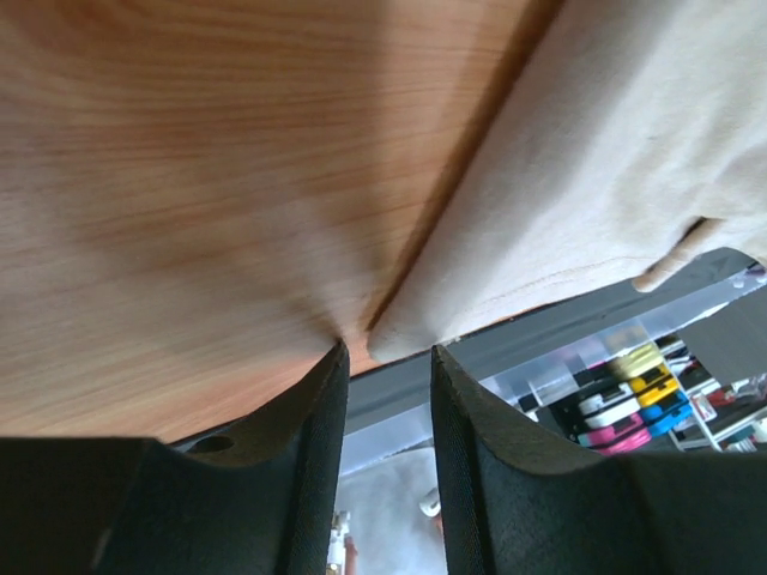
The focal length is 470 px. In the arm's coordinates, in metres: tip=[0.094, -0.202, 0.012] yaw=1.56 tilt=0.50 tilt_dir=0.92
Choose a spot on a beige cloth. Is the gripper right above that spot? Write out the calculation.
Beige cloth: pixel (627, 138)
Where the gripper would land: (386, 352)
Error right in the picture ~ 0.049 m
Error up in the picture ~ 0.077 m
Picture right, in the arm's axes = (cos(yaw), sin(yaw)) = (cos(1.56), sin(1.56)) = (0.011, 1.000)
Picture up, in the arm's axes = (-sin(yaw), cos(yaw)) = (-1.000, 0.011)
Move = error right * picture right + error up * picture up = 0.049 * (0.011, 1.000) + 0.077 * (-1.000, 0.011) = (-0.076, 0.050) m
Goal = tip + move = (0.094, -0.202) + (-0.076, 0.050) = (0.018, -0.152) m
Distance to move = sqrt((-0.076)**2 + 0.050**2) = 0.091 m
Lined up (within 0.02 m)? 0.091 >= 0.02, so no
